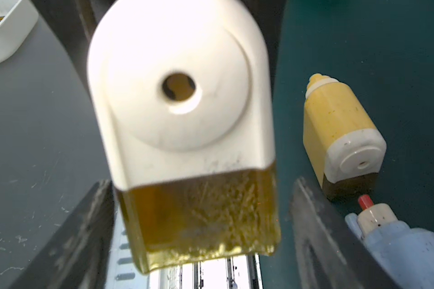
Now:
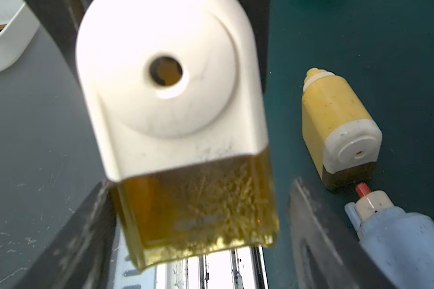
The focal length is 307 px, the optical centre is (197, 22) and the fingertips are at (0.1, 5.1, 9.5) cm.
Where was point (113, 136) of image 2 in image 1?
[122, 147]
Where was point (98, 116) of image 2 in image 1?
[107, 126]
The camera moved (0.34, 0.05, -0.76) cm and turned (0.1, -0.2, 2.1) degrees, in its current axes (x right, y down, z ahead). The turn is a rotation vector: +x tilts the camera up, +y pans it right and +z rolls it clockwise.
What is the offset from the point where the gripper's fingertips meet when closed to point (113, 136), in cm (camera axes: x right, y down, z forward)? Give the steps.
Match in image 1: (122, 147)
Lens distortion: small, but non-square pixels can throw off triangulation
Estimated depth ≈ 7.9 cm
Right of the camera ≈ -2.2 cm
Down from the camera ≈ 2.8 cm
Offset = (right, down, depth) - fingertips = (-2.2, 2.8, 7.9) - (0.1, 5.1, 9.5) = (-2.3, -2.3, -1.6) cm
Between the fingers? no
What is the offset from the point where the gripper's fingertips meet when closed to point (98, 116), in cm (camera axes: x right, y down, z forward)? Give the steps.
Match in image 1: (107, 126)
Lens distortion: small, but non-square pixels can throw off triangulation
Estimated depth ≈ 7.8 cm
Right of the camera ≈ -2.6 cm
Down from the camera ≈ 2.2 cm
Offset = (right, down, depth) - fingertips = (-2.6, 2.2, 7.8) - (0.1, 5.1, 9.5) = (-2.7, -2.9, -1.7) cm
Between the fingers? no
